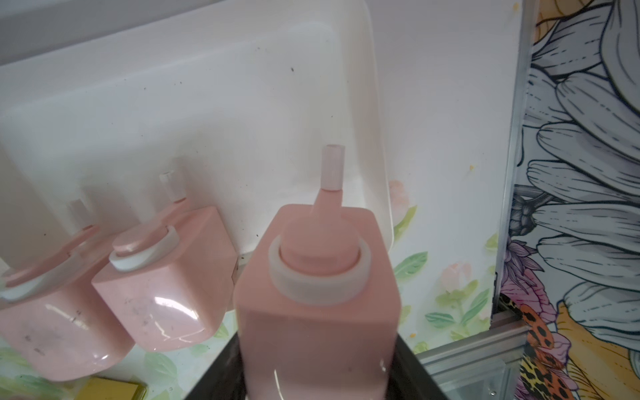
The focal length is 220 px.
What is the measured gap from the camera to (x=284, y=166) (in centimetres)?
19.5

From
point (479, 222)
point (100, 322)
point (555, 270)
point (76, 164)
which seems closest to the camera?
point (100, 322)

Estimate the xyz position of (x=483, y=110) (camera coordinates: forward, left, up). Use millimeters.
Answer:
(205, -155, 84)

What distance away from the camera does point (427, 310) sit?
0.949 feet

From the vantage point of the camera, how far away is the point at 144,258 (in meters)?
0.13

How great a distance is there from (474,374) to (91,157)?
544 millimetres

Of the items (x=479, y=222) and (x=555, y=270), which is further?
(x=555, y=270)

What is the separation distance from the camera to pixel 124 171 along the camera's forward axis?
179 mm

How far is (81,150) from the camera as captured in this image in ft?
0.56

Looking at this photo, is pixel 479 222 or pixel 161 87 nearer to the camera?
pixel 161 87

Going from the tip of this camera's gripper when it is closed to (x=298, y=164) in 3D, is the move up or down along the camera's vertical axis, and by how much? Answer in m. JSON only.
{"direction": "up", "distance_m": 0.086}

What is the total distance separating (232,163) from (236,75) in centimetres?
6.2

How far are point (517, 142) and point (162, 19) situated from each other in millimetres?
370

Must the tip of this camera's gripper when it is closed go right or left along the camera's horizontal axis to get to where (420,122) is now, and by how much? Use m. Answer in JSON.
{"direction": "right", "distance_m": 0.094}

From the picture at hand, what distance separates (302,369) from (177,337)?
0.385ft

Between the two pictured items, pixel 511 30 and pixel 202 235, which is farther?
pixel 511 30

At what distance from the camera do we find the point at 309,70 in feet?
0.56

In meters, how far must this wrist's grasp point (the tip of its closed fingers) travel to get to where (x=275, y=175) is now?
0.13

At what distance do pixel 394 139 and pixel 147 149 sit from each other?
0.20 metres

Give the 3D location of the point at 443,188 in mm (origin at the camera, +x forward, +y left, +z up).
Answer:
(228, -132, 19)

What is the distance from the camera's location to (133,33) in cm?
15.0

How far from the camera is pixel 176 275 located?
13.1 centimetres

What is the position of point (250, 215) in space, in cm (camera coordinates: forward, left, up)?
(20.7, 5.9, -0.6)

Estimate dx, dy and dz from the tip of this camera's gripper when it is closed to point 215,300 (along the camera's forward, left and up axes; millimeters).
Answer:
(61, 69, -9)

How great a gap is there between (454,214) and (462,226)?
0.065 ft

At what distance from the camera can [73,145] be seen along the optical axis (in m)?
0.17

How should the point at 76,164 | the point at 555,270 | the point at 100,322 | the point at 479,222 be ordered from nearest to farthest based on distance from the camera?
1. the point at 100,322
2. the point at 76,164
3. the point at 479,222
4. the point at 555,270
